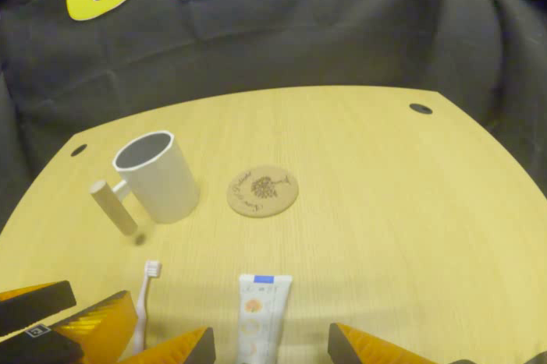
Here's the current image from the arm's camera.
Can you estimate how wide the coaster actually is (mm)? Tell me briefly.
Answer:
92 millimetres, roughly.
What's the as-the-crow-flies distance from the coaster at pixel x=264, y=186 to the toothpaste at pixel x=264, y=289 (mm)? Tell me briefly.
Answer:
approx 154 millimetres
